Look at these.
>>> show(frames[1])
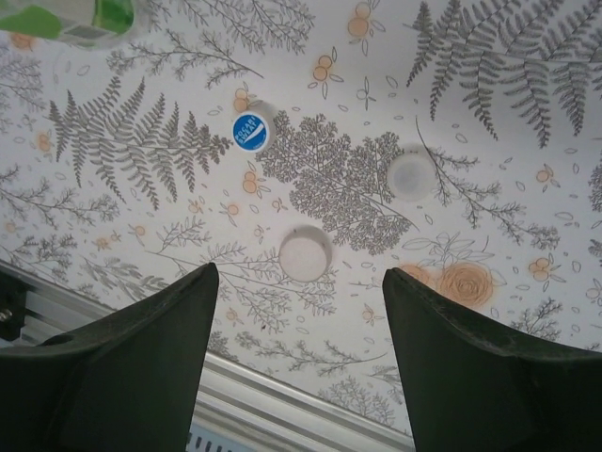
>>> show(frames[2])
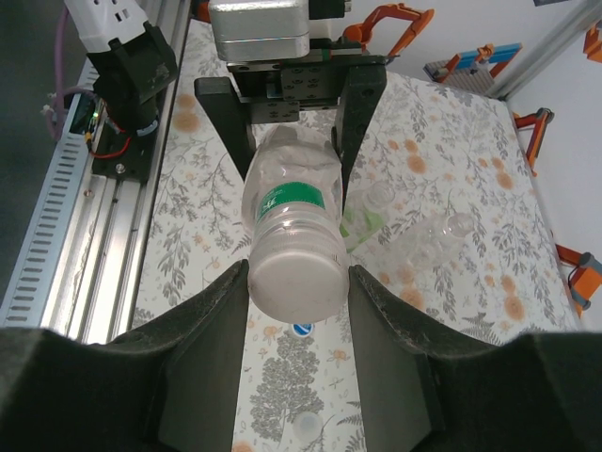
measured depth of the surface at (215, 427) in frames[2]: 0.09 m
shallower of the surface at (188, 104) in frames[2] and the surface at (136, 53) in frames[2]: the surface at (136, 53) in frames[2]
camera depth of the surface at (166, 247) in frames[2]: 0.48 m
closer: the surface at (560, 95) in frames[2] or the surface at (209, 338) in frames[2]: the surface at (209, 338) in frames[2]
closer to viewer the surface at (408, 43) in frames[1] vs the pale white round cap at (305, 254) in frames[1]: the surface at (408, 43) in frames[1]
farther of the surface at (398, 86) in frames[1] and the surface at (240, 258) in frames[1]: the surface at (240, 258) in frames[1]
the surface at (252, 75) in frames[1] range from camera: 0.26 m
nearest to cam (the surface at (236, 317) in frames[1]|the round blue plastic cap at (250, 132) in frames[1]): the round blue plastic cap at (250, 132) in frames[1]
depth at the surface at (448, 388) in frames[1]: 0.08 m
